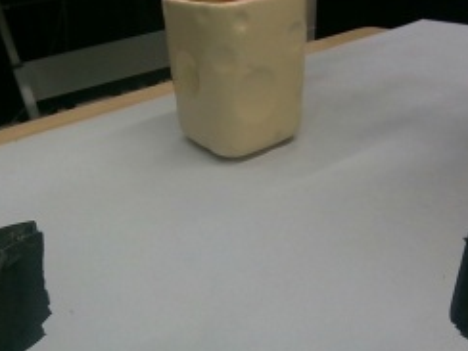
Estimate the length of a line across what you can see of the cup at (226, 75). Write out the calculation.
Actual span ~ 9.6 cm
Edge pixels: (173, 75), (302, 75)
Span in the image = 302 - 173 = 129 px
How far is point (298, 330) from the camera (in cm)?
19.1
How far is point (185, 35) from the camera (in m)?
0.287
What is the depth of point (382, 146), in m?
0.322
